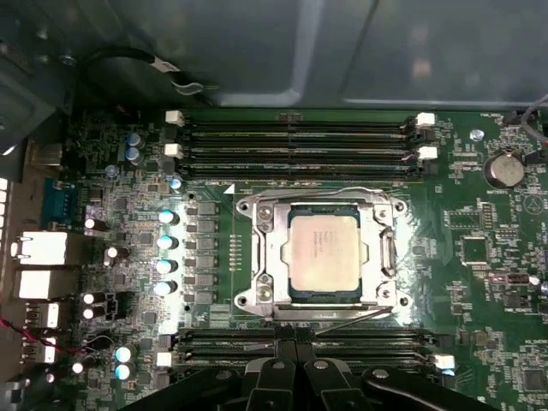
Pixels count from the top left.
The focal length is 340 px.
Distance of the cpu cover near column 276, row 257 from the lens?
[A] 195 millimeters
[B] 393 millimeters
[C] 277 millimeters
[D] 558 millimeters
[A]
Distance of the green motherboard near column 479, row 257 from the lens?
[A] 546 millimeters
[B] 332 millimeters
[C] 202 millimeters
[C]
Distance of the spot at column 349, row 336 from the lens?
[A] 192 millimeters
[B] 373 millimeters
[A]
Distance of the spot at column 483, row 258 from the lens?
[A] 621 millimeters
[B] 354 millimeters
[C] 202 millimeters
[C]
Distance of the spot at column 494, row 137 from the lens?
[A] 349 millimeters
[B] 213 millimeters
[B]
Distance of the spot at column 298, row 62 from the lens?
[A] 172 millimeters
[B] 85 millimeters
[A]
